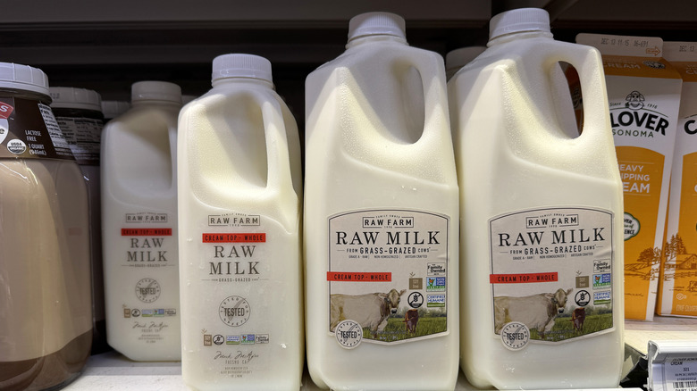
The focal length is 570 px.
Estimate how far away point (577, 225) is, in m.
0.37
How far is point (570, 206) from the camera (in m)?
0.37
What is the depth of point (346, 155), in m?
0.37
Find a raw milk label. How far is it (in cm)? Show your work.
Pixel: (236, 293)
Opposite edges: (236, 212), (238, 377)
Span in the image = √((238 − 236)² + (377 − 212)²) = 165 px
Actual span ≈ 10.9 cm
Depth = focal length × actual span ÷ span in the image = 570 × 10.9 ÷ 165 = 37.7 cm
